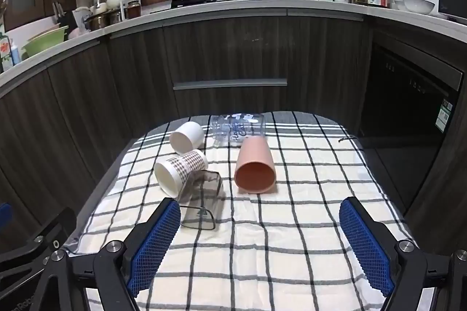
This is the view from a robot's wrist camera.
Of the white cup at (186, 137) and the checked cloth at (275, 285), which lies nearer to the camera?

The checked cloth.

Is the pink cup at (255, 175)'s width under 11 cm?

Yes.

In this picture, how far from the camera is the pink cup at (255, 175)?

~42.5 cm.

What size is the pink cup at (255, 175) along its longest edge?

~11.7 cm.

